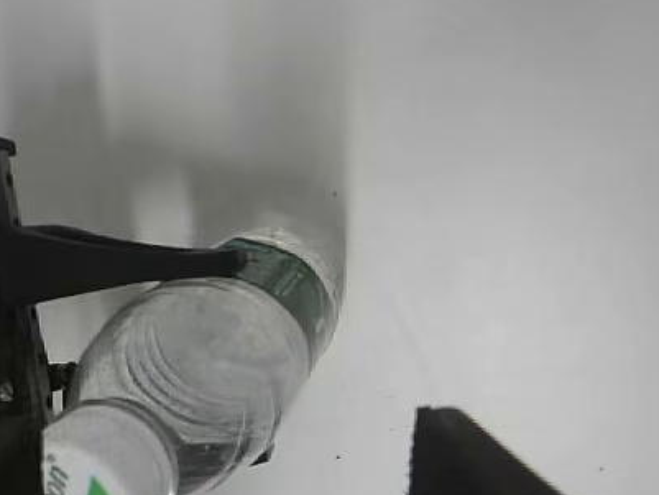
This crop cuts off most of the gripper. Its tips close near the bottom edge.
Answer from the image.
Input: Which way must you shift to be aligned with the white cap: left or right?
Output: left
Input: Does the bottle lie closer than 2 inches to the tips of the claw?
Output: No.
